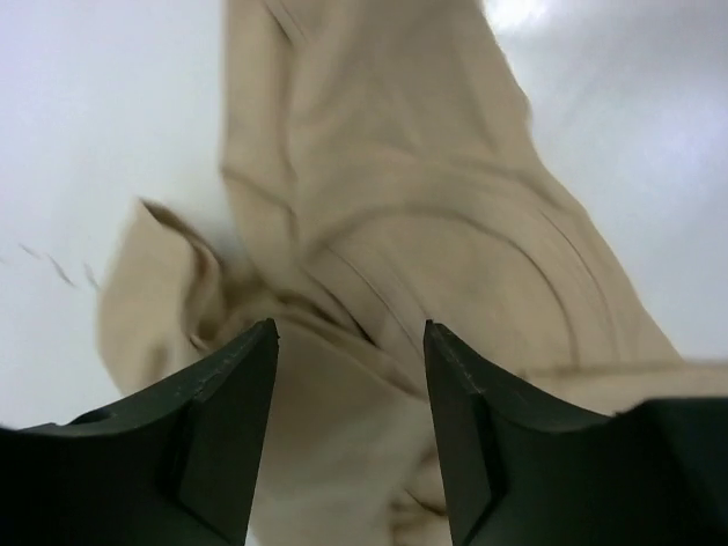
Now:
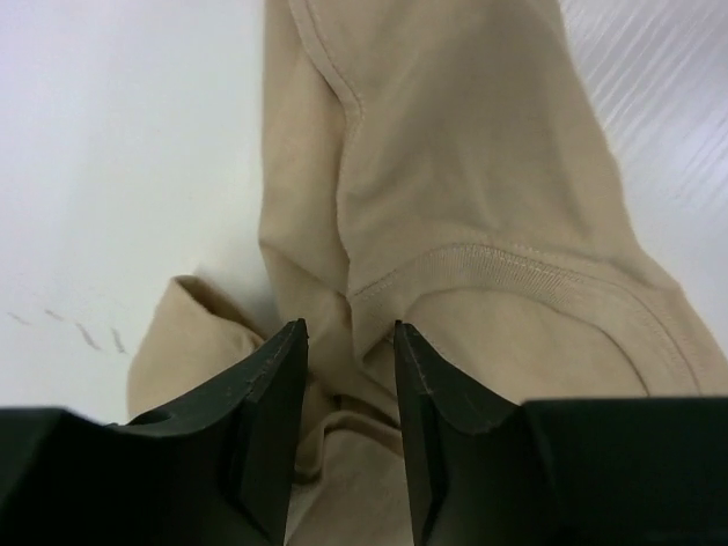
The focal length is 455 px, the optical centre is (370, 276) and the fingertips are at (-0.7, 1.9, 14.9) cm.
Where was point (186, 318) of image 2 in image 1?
[152, 250]
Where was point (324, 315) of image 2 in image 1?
[275, 229]
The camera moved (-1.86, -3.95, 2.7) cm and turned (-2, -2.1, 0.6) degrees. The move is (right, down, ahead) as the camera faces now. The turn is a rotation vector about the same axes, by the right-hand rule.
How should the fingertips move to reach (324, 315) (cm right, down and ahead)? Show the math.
Match in image 1: (275, 229)
Lens distortion: small
Without the rotation = (275, 229) rotated by (2, 2.1, -0.6) degrees = (291, 214)
Parallax in y = 214 - 315 = -101 px
Pixels from centre = 214 - 276 = -62 px
Depth = (focal length * move down - pixels from centre * move ahead) / parallax = (455 * (-3.95) - (-62) * 2.7) / (-101) = (-1797.25 - (-167.4)) / (-101) = -1629.85 / (-101) = 16.1 cm
Right of the camera = (x - centre x) * depth / focal length = (324 - 370) * 16.1 / 455 = -1.6 cm
Down from the camera = (y - centre y) * depth / focal length = (315 - 276) * 16.1 / 455 = 1.4 cm
Offset = (right, down, depth) - fingertips = (-1.6, 1.4, 16.1) - (-0.7, 1.9, 14.9) = (-0.9, -0.5, 1.2) cm
Would the fingertips close on that exact spot? maybe
